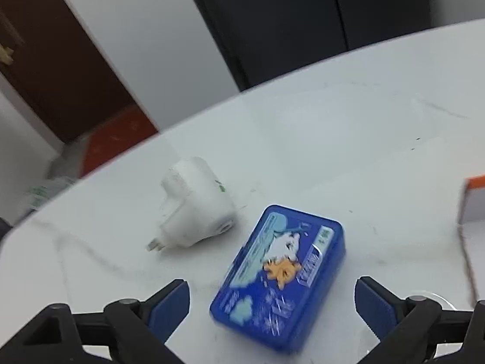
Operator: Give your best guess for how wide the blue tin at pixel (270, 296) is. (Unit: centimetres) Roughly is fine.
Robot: Looks like 6 centimetres.
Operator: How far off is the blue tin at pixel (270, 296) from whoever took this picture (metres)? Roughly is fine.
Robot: Its depth is about 0.19 metres.
